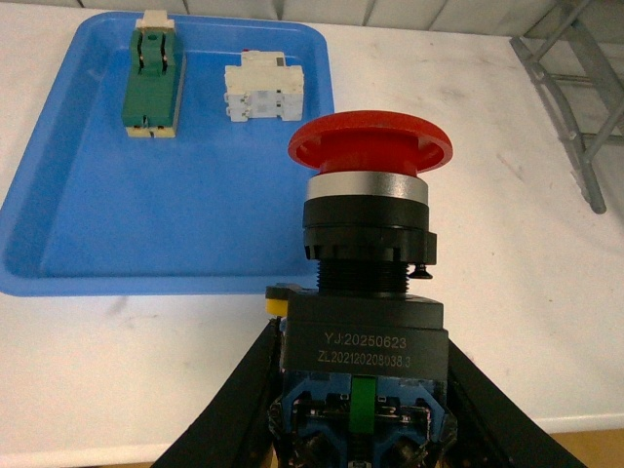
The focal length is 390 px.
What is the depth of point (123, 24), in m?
0.415
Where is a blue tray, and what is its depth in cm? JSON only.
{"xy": [109, 214], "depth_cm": 32.9}
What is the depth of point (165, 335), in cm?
28.5
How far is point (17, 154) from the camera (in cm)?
35.2
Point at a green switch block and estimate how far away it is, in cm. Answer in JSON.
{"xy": [150, 111], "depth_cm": 35.4}
